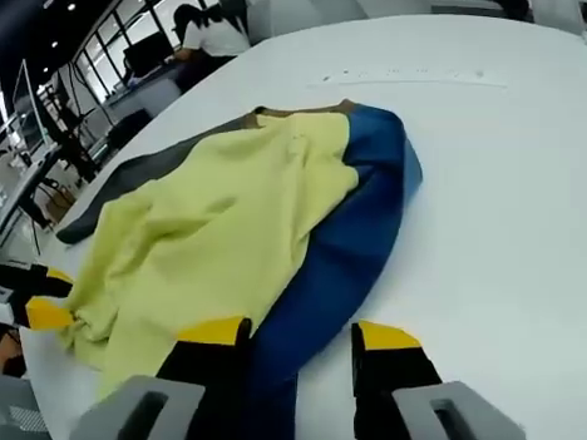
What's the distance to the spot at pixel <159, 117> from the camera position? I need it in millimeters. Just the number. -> 580
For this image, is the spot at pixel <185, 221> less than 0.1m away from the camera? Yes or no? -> No
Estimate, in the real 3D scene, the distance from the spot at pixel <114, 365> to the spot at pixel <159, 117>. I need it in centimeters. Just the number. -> 62
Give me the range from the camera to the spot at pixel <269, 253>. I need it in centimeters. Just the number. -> 15
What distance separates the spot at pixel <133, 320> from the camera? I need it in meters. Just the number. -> 0.15
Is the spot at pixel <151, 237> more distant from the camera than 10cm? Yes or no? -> Yes
